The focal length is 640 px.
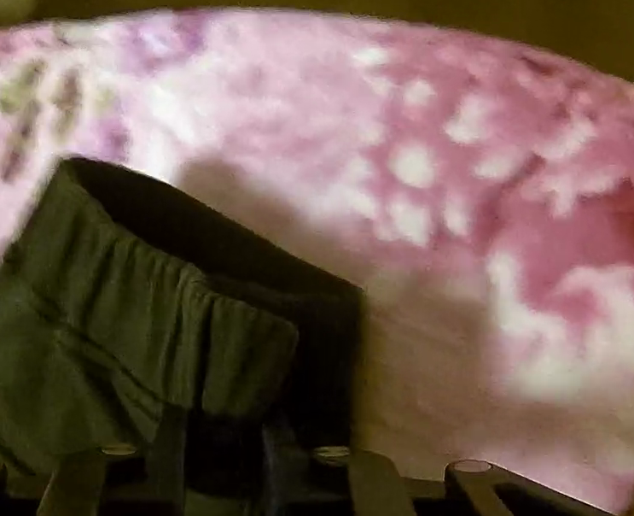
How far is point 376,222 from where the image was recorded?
22.2 centimetres

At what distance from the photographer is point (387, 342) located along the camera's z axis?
20.9 centimetres

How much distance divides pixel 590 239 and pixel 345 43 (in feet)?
0.43

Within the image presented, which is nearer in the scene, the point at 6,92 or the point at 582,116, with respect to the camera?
the point at 582,116

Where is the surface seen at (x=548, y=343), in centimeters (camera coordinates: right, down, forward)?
(6.9, 2.5, 17.9)

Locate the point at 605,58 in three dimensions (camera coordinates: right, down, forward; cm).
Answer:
(37.1, -24.9, 72.1)

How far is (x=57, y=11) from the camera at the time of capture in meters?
1.54

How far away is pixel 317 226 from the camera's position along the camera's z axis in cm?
23.7

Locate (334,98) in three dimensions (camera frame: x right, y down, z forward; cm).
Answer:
(0.8, -6.3, 24.7)

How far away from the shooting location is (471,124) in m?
0.21

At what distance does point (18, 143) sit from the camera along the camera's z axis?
0.42 metres

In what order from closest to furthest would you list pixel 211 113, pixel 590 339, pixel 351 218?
pixel 590 339 < pixel 351 218 < pixel 211 113

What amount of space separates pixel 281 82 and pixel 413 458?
163 mm

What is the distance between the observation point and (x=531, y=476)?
0.17 meters

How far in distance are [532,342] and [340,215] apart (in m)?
0.09

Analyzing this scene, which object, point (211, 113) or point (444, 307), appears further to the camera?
point (211, 113)

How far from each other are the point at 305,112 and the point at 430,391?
0.12 metres

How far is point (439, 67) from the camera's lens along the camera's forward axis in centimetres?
22.5

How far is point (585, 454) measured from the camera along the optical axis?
0.541ft

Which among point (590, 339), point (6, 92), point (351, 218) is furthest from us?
point (6, 92)

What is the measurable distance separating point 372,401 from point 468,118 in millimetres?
101

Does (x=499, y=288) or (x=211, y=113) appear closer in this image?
(x=499, y=288)
